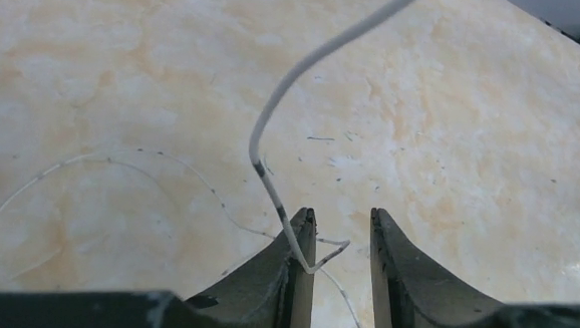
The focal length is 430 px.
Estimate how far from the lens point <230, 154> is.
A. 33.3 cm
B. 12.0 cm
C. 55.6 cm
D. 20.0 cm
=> A
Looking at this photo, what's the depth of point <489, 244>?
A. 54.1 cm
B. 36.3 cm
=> B
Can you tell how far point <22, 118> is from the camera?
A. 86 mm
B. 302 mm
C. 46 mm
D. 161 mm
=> B
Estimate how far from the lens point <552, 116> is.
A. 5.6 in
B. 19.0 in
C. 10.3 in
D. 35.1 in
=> B
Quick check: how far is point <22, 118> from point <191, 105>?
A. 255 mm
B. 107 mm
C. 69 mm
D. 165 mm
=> B
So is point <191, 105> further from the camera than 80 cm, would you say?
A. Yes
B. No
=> B
